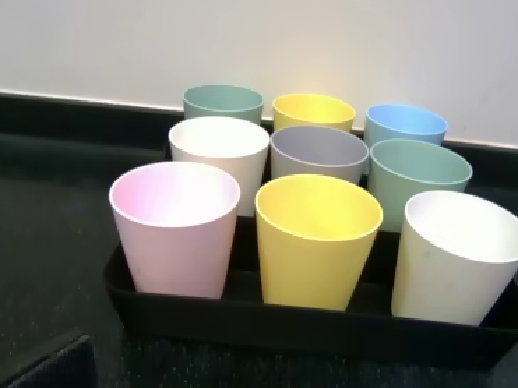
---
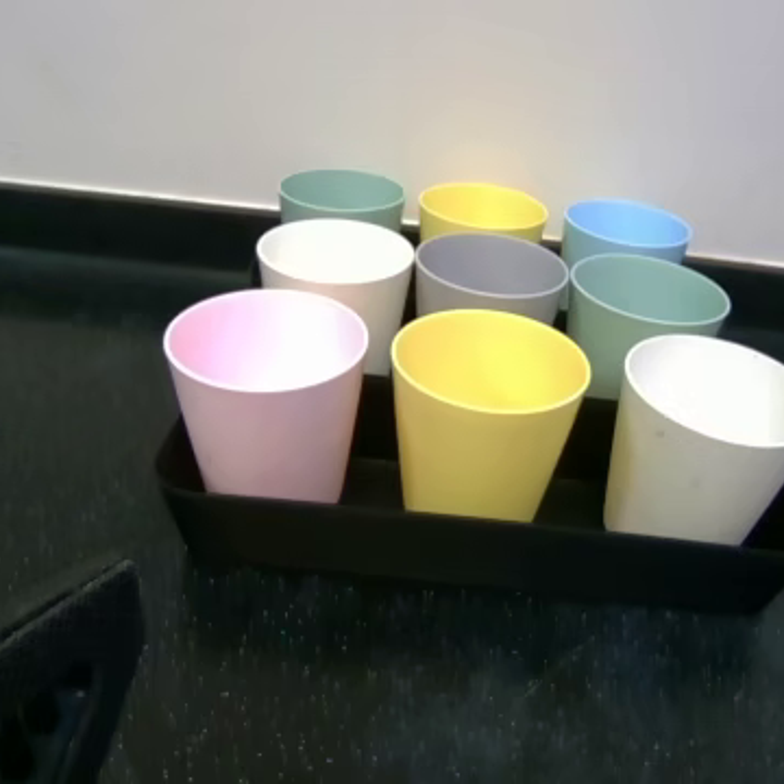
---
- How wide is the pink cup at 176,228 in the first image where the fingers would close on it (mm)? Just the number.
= 65
